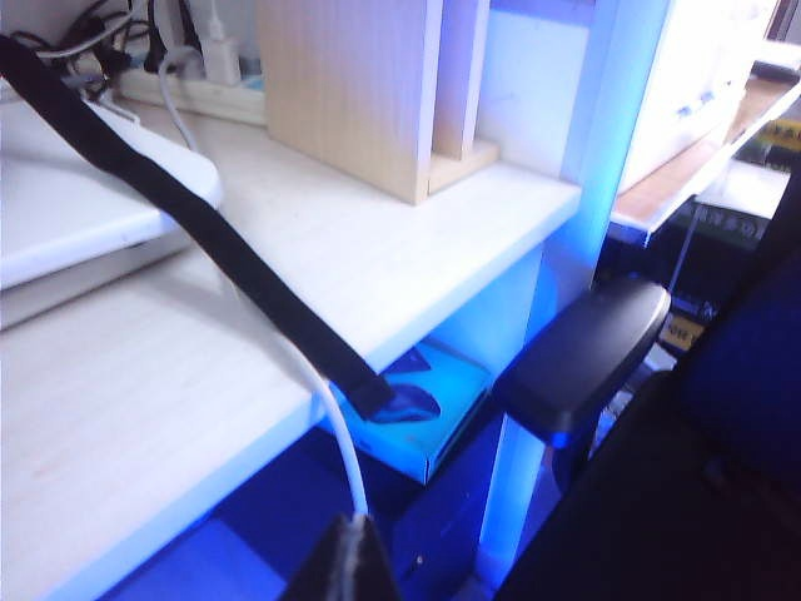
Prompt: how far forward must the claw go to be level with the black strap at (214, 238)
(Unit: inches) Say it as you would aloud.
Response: ten inches

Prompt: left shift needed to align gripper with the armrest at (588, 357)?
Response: no

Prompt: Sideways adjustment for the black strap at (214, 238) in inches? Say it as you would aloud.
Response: left: four inches

